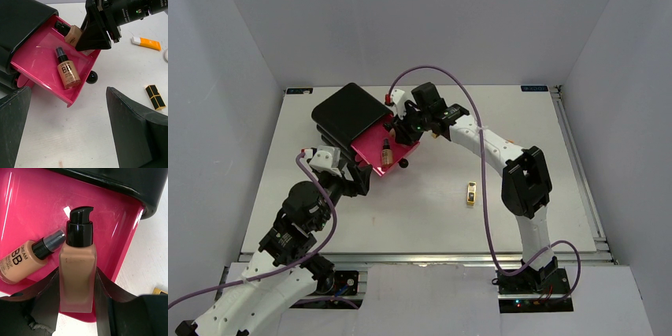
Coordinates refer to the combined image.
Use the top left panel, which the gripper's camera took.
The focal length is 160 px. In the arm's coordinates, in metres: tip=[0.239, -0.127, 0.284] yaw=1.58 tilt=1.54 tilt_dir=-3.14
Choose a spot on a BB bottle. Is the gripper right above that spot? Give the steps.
BB bottle: at (67, 72)
Where the gripper would land: (49, 150)
Gap right in the picture ≈ 0.016 m
Gap up in the picture ≈ 0.119 m
Picture right, in the arm's axes = (cos(yaw), sin(yaw)) = (cos(1.58), sin(1.58)) = (-0.009, 1.000)
Picture up, in the arm's axes = (-sin(yaw), cos(yaw)) = (-1.000, -0.009)
Move = gap right * picture right + gap up * picture up = 0.016 * (-0.009, 1.000) + 0.119 * (-1.000, -0.009) = (-0.119, 0.015) m
Goal = tip + move = (0.239, -0.127) + (-0.119, 0.015) = (0.120, -0.112) m
Length of the move = sqrt((-0.119)^2 + 0.015^2) = 0.120 m
Lined up (within 0.02 m)? 0.120 >= 0.02, so no
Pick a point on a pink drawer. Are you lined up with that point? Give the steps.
Pink drawer: at (36, 50)
Where the gripper would land: (49, 150)
Gap right in the picture ≈ -0.055 m
Gap up in the picture ≈ 0.171 m
Picture right, in the arm's axes = (cos(yaw), sin(yaw)) = (cos(1.58), sin(1.58)) = (-0.009, 1.000)
Picture up, in the arm's axes = (-sin(yaw), cos(yaw)) = (-1.000, -0.009)
Move = gap right * picture right + gap up * picture up = -0.055 * (-0.009, 1.000) + 0.171 * (-1.000, -0.009) = (-0.171, -0.057) m
Goal = tip + move = (0.239, -0.127) + (-0.171, -0.057) = (0.068, -0.184) m
Length of the move = sqrt((-0.171)^2 + (-0.057)^2) = 0.180 m
Lined up (within 0.02 m)? 0.180 >= 0.02, so no
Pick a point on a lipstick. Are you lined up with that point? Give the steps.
Lipstick: at (155, 96)
Where the gripper would land: (49, 150)
Gap right in the picture ≈ 0.292 m
Gap up in the picture ≈ 0.150 m
Picture right, in the arm's axes = (cos(yaw), sin(yaw)) = (cos(1.58), sin(1.58)) = (-0.009, 1.000)
Picture up, in the arm's axes = (-sin(yaw), cos(yaw)) = (-1.000, -0.009)
Move = gap right * picture right + gap up * picture up = 0.292 * (-0.009, 1.000) + 0.150 * (-1.000, -0.009) = (-0.153, 0.291) m
Goal = tip + move = (0.239, -0.127) + (-0.153, 0.291) = (0.086, 0.164) m
Length of the move = sqrt((-0.153)^2 + 0.291^2) = 0.329 m
Lined up (within 0.02 m)? 0.329 >= 0.02, so no
